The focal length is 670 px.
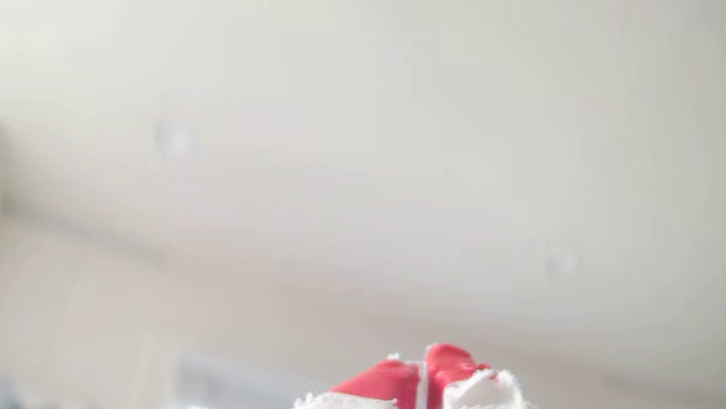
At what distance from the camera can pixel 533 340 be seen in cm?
180.0

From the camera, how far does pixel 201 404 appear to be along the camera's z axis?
152.9 cm

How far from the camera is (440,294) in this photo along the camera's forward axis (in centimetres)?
170.8

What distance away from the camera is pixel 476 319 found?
5.787 feet

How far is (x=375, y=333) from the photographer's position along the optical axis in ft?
5.99

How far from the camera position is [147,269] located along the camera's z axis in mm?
1727
